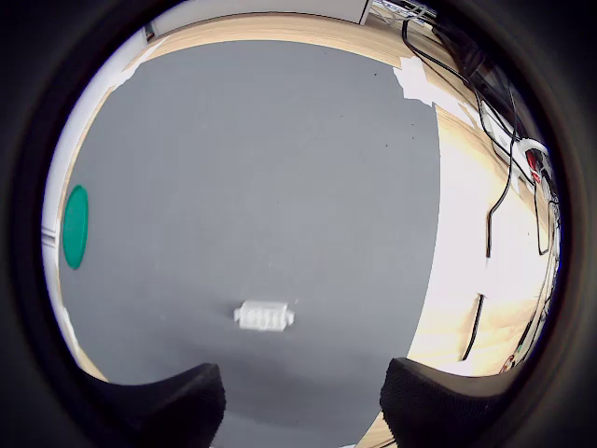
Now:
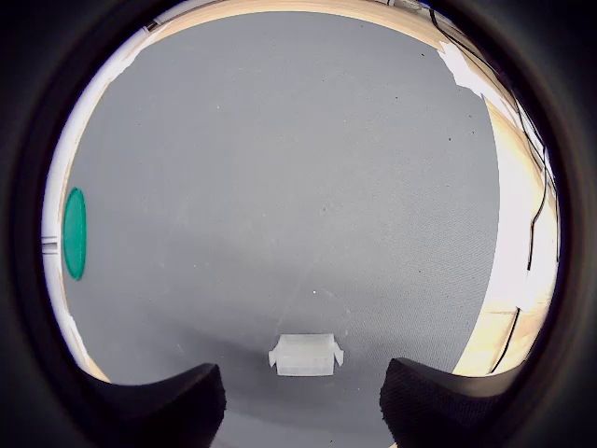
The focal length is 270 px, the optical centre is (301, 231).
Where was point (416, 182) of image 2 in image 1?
[353, 181]
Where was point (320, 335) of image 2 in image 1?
[276, 302]
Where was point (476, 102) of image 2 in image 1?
[424, 110]
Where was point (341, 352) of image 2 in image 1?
[292, 314]
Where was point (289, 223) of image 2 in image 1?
[252, 212]
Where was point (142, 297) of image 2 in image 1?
[133, 275]
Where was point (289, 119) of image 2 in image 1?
[256, 136]
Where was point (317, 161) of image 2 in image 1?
[274, 167]
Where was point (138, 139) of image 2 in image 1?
[138, 146]
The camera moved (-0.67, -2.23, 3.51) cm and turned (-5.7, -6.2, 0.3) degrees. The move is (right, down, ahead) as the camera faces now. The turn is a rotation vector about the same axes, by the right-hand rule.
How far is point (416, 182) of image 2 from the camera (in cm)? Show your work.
Match in image 1: (353, 181)
Lens distortion: too large to triangulate
Depth ≈ 11.2 cm
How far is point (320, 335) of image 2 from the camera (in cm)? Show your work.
Match in image 1: (276, 302)
Lens distortion: too large to triangulate
Depth ≈ 11.2 cm
